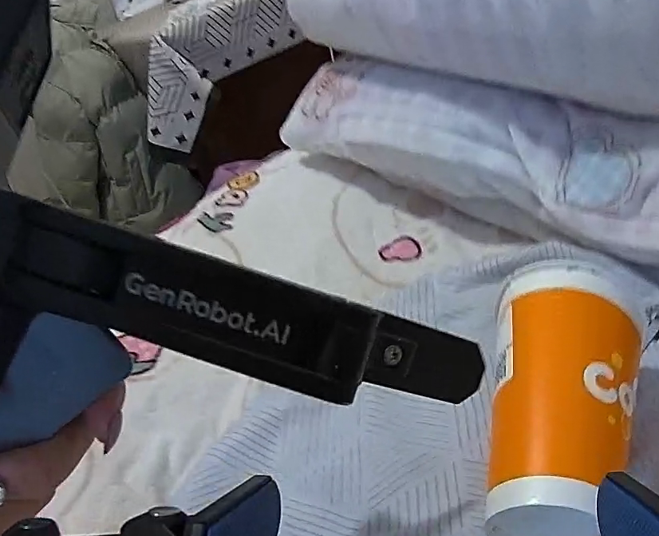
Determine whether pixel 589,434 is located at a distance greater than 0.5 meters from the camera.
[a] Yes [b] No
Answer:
b
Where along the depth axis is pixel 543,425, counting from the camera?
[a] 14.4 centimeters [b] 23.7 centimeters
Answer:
b
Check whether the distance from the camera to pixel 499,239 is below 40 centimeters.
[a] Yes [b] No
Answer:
b
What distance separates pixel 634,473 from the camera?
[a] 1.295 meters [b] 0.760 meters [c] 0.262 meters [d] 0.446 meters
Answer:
c
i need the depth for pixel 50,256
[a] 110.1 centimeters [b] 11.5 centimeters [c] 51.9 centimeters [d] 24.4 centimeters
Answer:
b
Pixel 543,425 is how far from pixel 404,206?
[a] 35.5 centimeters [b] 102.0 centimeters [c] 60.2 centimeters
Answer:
a
